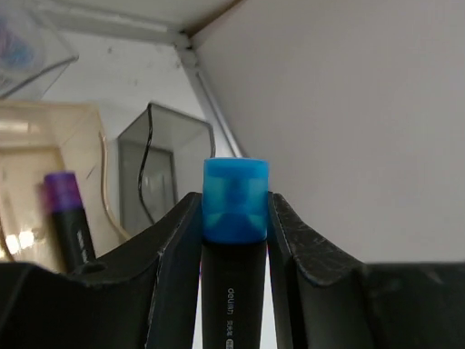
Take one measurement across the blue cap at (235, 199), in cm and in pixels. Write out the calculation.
Actual size ≈ 3.3 cm
Opposite edges: (234, 244), (236, 158)
Size in the image = √((236 - 234)² + (244 - 158)²) = 86 px
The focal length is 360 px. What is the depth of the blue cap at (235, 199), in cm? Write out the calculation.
Depth = focal length × actual size / size in the image = 360 × 3.3 / 86 = 13.8 cm
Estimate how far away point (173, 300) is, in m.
0.08
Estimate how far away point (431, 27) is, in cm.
41.1
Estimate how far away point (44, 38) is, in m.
0.27
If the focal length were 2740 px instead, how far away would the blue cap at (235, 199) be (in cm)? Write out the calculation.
Depth = focal length × actual size / size in the image = 2740 × 3.3 / 86 = 105.1 cm
